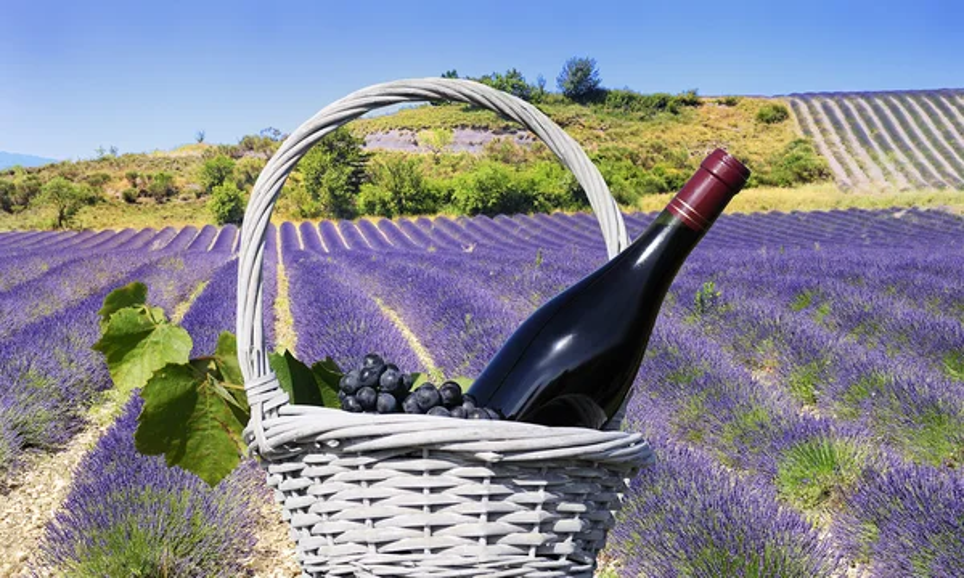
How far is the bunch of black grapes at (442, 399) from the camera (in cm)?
93.8
